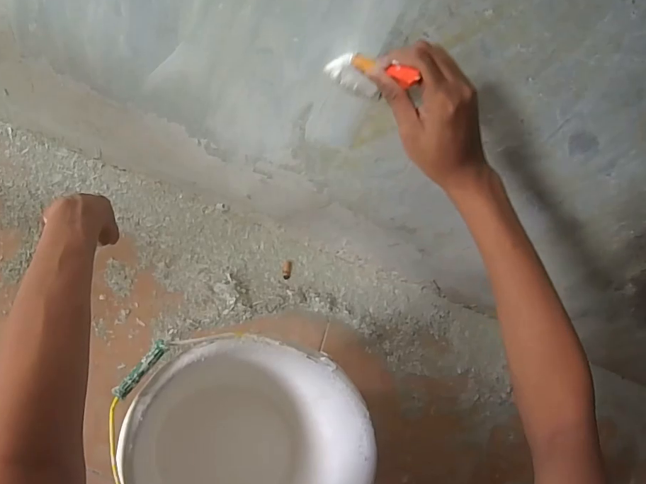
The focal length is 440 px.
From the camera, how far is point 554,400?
30.4cm

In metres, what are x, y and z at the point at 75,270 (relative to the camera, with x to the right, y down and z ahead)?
(-0.187, 0.023, 0.292)

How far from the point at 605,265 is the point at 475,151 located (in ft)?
1.623

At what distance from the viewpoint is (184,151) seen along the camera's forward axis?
0.625 meters

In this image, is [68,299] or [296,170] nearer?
[68,299]

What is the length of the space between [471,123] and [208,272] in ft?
1.615

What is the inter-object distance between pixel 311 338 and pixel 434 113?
1.634 ft

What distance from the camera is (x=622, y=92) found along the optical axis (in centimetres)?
37.8

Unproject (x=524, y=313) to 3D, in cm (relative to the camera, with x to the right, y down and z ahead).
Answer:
(16.9, 5.9, 33.1)

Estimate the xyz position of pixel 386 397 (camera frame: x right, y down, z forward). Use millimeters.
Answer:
(120, 272, 730)

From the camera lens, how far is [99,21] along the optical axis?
0.418 metres

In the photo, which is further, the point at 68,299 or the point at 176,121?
the point at 176,121

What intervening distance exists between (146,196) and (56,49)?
0.964 ft

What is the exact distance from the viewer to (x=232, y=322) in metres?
0.666

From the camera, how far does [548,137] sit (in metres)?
0.458

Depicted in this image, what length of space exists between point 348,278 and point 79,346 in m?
0.565

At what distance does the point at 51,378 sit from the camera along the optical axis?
0.209 metres

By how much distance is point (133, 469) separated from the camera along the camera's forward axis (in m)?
0.365

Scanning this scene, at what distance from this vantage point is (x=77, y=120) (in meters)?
0.600

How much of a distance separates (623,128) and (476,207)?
276 millimetres
